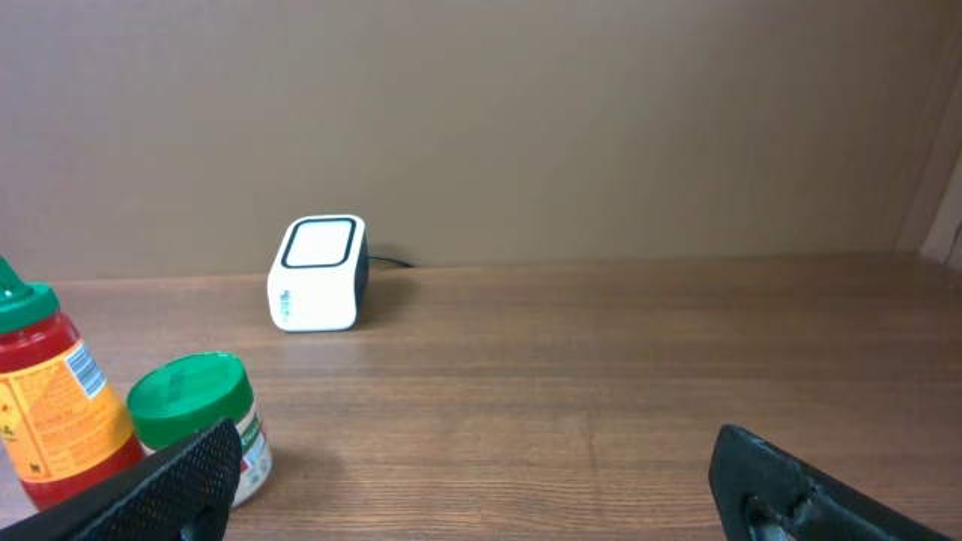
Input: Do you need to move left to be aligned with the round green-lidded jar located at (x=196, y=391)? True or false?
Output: true
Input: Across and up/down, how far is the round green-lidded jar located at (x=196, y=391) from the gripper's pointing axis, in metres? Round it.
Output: left 0.17m, then down 0.12m
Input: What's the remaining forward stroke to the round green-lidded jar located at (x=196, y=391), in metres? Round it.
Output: 0.16m
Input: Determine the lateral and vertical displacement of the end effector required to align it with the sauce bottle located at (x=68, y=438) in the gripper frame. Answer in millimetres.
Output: left 233mm, then down 131mm
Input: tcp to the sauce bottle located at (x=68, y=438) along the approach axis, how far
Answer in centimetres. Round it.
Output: 14cm
